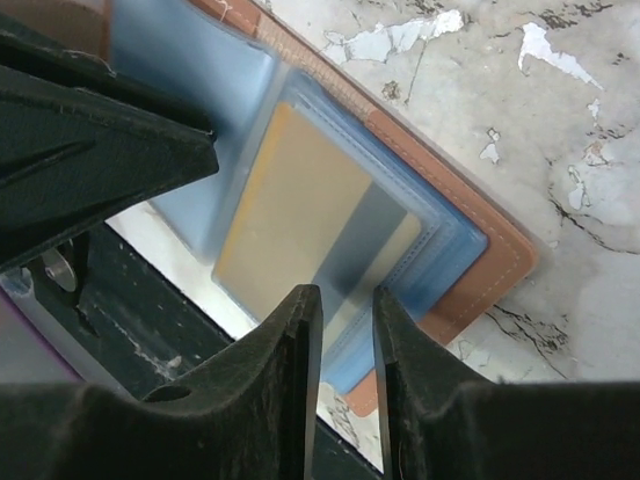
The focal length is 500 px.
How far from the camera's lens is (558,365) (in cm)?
13.8

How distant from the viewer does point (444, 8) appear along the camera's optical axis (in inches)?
4.47

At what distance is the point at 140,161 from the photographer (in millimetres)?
152

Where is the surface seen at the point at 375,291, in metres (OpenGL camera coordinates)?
(0.016, -0.015, -0.142)

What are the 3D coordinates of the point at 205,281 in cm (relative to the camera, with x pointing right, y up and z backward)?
(-5.0, -1.8, -22.7)

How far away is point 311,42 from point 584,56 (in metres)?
0.072

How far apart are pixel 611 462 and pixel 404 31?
0.114 metres

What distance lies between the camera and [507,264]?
131 mm

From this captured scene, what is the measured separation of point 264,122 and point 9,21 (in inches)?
2.99

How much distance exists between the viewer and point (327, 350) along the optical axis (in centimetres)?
18.8

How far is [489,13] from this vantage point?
0.355ft

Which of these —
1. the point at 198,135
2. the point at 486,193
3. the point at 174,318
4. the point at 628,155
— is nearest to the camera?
the point at 628,155

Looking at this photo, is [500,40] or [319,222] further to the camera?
[319,222]

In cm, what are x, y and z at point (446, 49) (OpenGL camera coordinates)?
(3.1, 4.6, -11.8)

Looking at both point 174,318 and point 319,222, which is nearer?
point 319,222

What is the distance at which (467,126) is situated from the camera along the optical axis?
12.3cm

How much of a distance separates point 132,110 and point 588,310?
0.136m

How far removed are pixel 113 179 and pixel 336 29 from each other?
3.07 inches

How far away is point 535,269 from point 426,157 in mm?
42

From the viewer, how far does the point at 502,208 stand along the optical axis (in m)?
0.127

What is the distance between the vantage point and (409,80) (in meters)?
0.127

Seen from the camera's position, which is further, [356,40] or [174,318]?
[174,318]

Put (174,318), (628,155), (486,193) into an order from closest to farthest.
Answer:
(628,155) → (486,193) → (174,318)
